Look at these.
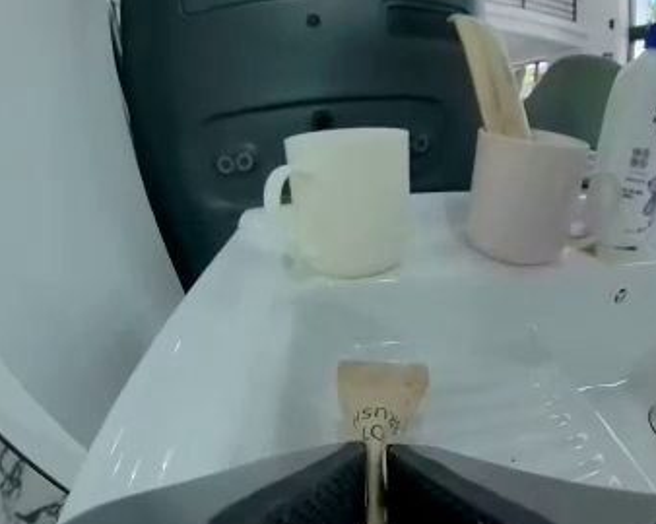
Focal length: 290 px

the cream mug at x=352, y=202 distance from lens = 184 mm
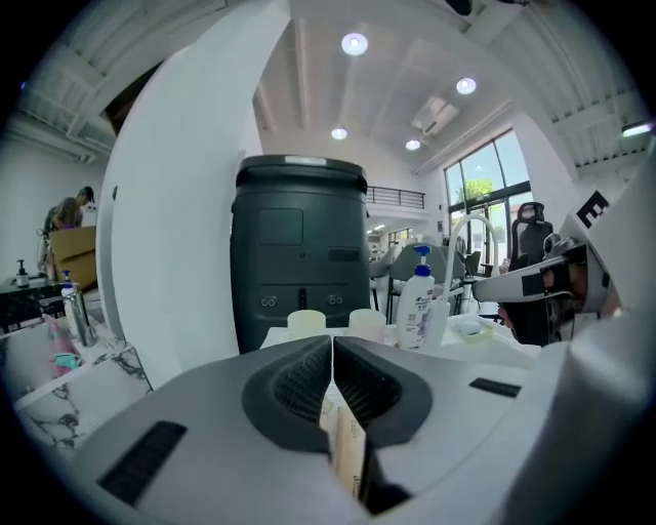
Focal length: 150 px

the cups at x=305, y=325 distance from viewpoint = 303 mm
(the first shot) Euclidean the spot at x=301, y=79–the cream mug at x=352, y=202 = 243 mm
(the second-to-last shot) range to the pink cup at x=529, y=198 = 173 mm
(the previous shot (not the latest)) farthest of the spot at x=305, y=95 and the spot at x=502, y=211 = the spot at x=305, y=95
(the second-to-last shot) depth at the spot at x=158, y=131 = 354 mm
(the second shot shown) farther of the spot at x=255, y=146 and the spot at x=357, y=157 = the spot at x=357, y=157
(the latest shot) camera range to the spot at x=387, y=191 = 5707 mm
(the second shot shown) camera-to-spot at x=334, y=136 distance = 4544 mm
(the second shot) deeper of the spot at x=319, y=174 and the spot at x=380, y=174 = the spot at x=380, y=174
